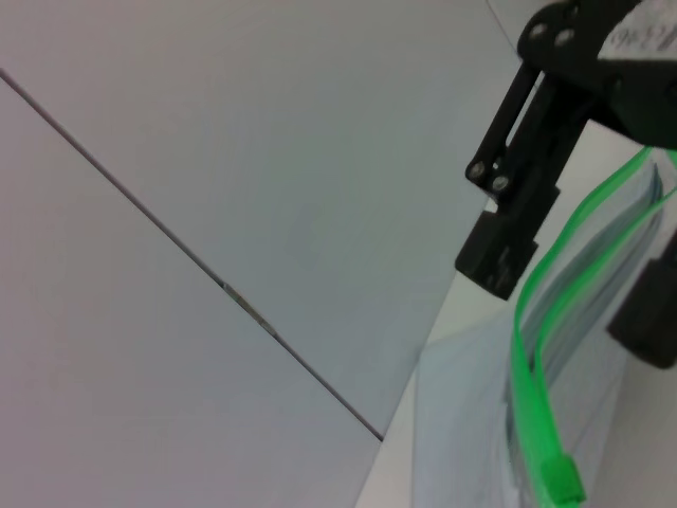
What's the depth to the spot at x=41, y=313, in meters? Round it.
0.30 meters

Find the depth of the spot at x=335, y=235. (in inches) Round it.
17 inches

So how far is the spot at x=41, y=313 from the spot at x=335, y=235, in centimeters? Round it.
19 centimeters

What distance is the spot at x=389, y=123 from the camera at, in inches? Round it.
18 inches

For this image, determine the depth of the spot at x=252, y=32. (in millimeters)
385 millimeters

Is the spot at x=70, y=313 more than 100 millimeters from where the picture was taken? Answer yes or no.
yes

